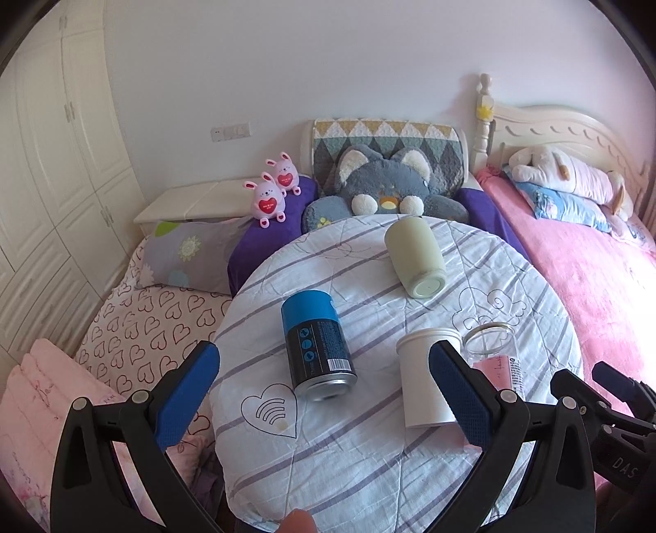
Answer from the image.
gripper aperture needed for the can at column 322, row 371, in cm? Around 6.2 centimetres, I'd say.
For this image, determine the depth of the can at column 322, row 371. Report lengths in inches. About 8.7 inches.
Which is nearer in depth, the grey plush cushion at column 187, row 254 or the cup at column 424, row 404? Looks like the cup.
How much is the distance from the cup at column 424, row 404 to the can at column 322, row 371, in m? 0.102 metres
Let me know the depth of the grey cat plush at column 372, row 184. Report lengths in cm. The depth is 91.5 centimetres.
